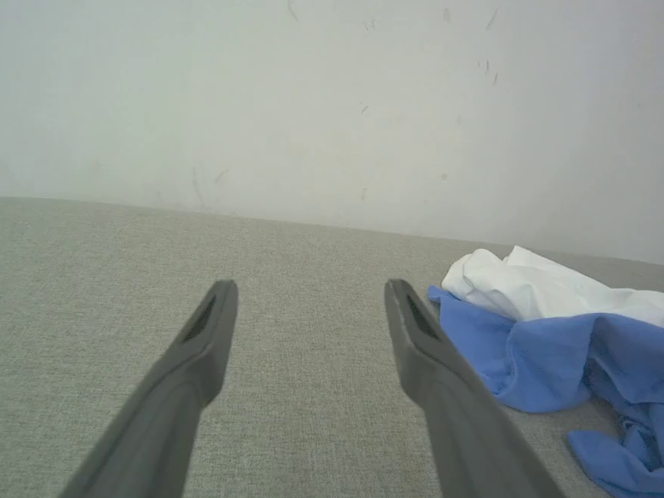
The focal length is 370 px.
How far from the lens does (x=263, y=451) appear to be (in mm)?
196

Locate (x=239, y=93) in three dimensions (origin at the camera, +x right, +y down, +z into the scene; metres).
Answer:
(-0.129, -0.216, 0.511)

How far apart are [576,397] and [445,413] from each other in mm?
231

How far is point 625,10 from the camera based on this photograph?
49.8 centimetres

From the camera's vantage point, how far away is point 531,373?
0.799 ft

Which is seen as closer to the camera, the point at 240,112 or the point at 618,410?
the point at 618,410

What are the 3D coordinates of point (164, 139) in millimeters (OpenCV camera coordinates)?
(-245, -159, 535)

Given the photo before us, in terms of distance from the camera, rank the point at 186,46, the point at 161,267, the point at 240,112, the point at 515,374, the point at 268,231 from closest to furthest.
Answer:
the point at 515,374 < the point at 161,267 < the point at 268,231 < the point at 186,46 < the point at 240,112

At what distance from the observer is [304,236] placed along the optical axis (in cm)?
41.8

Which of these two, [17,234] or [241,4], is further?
[241,4]

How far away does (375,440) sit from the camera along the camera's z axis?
0.212 m

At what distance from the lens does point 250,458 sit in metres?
0.193

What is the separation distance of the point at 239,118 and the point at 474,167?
1.240 ft

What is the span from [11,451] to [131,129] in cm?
45.8

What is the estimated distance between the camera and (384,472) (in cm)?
19.9

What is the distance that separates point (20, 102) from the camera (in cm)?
48.4

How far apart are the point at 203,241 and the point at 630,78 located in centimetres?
65.9

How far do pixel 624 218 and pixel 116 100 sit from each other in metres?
0.880

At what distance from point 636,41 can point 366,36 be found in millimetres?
399

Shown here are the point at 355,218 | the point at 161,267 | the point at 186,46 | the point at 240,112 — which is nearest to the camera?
the point at 161,267

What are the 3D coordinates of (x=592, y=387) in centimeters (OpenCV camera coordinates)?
(17.6, 9.4, 25.5)

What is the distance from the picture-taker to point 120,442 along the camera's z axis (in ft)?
0.185

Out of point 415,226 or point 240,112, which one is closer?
point 240,112
